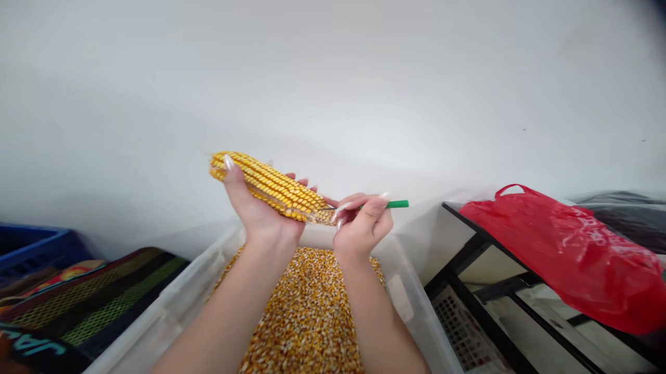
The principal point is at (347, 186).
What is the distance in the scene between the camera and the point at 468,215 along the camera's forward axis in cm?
36.2

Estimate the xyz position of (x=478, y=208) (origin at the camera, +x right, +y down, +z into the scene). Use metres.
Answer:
(0.285, 0.063, 0.357)

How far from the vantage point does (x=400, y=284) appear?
0.449 m

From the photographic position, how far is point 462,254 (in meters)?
0.464

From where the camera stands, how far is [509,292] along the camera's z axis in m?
0.376

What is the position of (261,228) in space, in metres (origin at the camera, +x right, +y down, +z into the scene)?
(-0.088, 0.056, 0.169)

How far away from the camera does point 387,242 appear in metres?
0.581

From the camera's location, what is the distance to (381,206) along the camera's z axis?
0.161m

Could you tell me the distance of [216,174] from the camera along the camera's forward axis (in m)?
0.187

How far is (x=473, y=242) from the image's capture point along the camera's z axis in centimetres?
43.1

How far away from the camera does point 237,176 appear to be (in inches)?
6.71

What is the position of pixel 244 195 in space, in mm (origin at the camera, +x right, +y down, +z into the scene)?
(-106, 11, 170)

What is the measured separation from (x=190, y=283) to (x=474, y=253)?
64.2cm
